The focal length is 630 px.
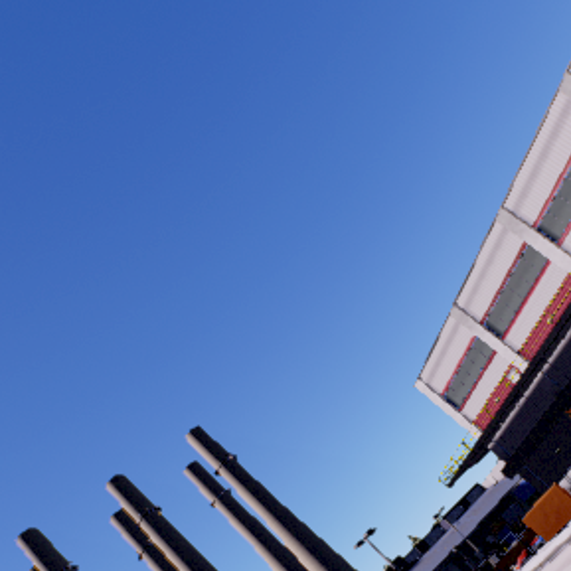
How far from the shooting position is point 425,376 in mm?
47787

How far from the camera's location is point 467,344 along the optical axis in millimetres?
43557

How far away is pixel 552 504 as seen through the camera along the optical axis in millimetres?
31602

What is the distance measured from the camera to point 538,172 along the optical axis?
117 ft

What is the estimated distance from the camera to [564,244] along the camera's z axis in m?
35.6

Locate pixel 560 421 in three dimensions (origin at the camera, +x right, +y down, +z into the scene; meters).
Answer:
(18.66, 9.13, 39.62)

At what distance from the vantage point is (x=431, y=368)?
4699 centimetres

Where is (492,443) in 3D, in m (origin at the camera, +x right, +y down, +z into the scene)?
(15.73, 11.86, 44.58)

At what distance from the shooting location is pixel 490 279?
40.3 metres

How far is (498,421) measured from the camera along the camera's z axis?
43313mm

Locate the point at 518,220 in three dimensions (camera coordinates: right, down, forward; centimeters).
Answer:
(1398, -370, 3717)

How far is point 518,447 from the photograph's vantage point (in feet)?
136
